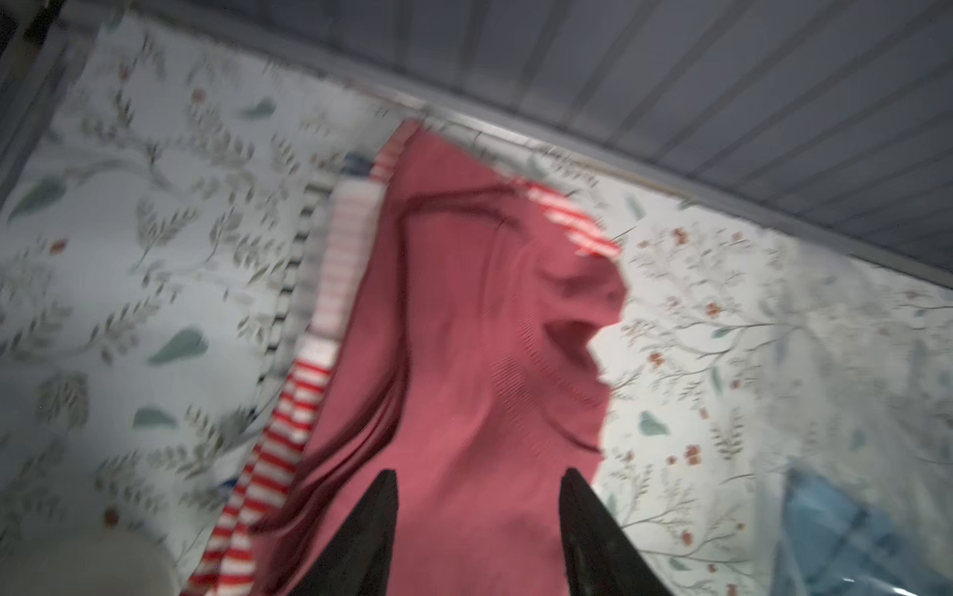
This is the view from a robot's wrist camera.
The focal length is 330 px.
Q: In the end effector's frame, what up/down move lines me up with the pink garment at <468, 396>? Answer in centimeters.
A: down 5
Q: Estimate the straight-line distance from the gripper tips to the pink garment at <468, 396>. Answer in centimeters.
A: 10
